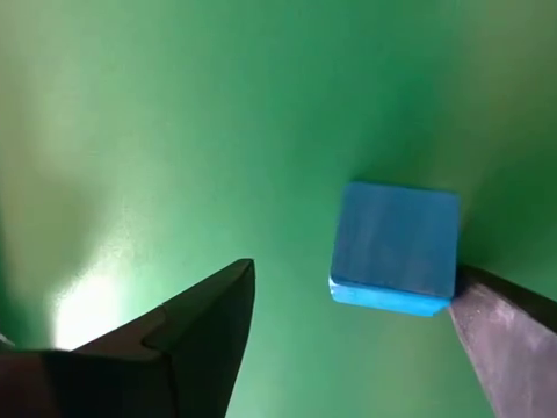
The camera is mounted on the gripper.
**Question:** I'm curious how wide the blue cube is.
**Answer:** Approx. 0.028 m

